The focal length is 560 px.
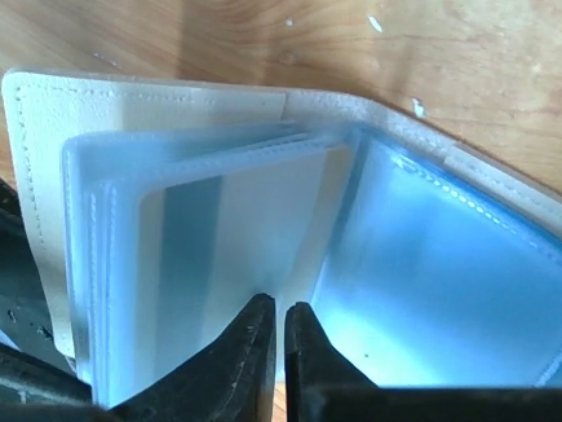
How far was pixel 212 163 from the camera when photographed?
0.113 m

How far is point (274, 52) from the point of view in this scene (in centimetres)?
14.7

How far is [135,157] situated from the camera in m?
0.109

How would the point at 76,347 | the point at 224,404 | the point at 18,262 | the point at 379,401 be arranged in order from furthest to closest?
the point at 18,262
the point at 76,347
the point at 224,404
the point at 379,401

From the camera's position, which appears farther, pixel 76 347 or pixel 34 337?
pixel 34 337

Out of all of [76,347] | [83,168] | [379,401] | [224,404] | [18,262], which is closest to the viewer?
[379,401]

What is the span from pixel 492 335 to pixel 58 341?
11.1 centimetres

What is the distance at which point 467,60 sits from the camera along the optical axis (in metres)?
0.114

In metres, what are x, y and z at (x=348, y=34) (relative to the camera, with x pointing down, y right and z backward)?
(-0.041, 0.016, -0.130)

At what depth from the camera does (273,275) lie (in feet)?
0.459

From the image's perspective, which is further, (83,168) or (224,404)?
(83,168)

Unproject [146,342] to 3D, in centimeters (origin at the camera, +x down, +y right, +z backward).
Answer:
(3.0, -3.0, -12.4)

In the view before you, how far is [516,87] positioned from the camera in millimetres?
110

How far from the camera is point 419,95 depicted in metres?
0.124

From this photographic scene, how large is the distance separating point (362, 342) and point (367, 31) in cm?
8.1

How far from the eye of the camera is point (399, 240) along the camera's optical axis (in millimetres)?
133

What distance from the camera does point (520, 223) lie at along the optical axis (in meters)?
0.115

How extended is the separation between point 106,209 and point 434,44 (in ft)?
0.245

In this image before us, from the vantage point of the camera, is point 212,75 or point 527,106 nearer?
point 527,106

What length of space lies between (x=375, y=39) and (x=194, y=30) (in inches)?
2.41

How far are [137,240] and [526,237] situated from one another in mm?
79

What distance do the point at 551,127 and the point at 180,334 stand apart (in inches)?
3.61

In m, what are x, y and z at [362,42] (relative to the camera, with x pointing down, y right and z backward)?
(-0.039, 0.019, -0.129)
